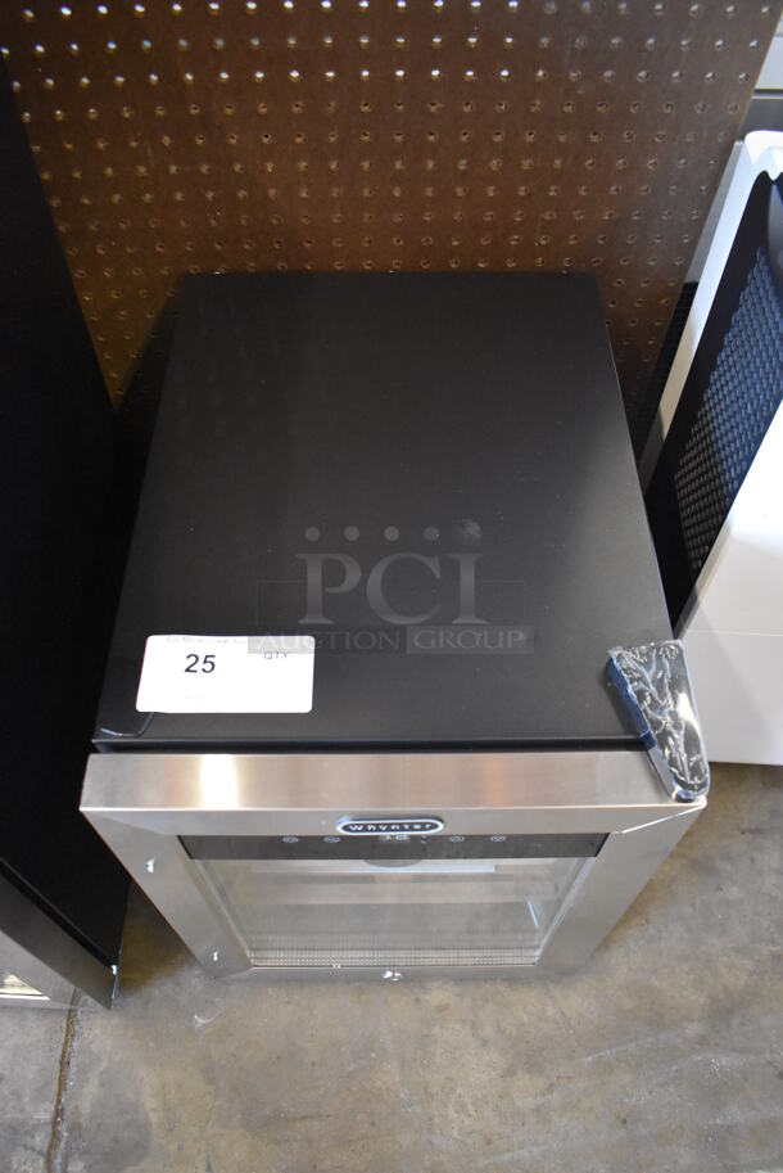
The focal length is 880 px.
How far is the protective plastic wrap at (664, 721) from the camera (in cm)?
48.8
